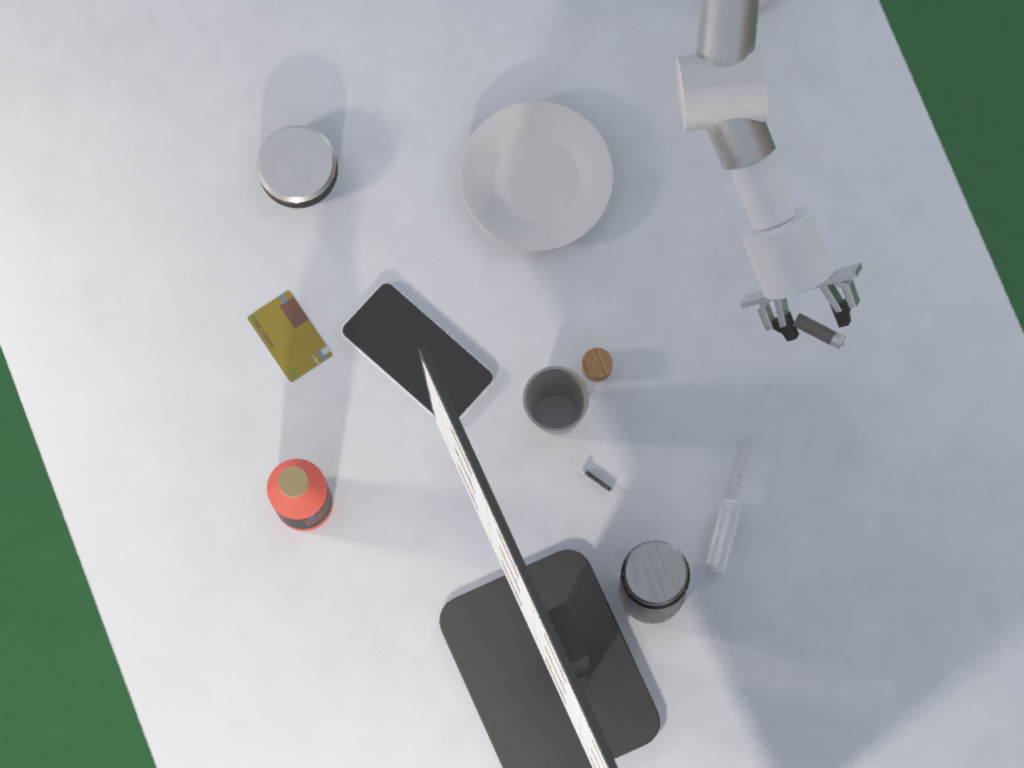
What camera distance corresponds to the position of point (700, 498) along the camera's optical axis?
329.8 cm

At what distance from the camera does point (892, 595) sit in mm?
3276

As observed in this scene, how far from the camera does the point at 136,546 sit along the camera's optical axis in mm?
3299

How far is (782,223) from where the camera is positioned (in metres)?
2.954

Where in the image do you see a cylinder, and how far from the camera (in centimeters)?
[597, 364], 330.4 centimeters

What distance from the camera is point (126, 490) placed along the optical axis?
3.310 meters

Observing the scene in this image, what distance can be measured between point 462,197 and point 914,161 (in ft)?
1.590

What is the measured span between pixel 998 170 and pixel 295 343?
127.7 centimetres

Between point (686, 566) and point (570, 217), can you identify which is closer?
point (686, 566)

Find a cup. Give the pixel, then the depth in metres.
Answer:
(556, 400), 3.317 metres

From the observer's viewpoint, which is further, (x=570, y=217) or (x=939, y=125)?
(x=939, y=125)

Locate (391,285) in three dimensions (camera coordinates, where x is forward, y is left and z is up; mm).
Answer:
(3339, 128, 104)

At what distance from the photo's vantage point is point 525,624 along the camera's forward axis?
3.266 metres

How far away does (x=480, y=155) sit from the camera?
3.359 metres

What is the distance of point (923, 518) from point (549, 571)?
1.296ft

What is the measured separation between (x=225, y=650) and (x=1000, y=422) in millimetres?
846

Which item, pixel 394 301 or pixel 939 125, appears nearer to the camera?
pixel 394 301

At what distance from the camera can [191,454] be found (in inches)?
130.56

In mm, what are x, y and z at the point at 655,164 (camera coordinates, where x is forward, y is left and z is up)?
(3368, -153, 235)
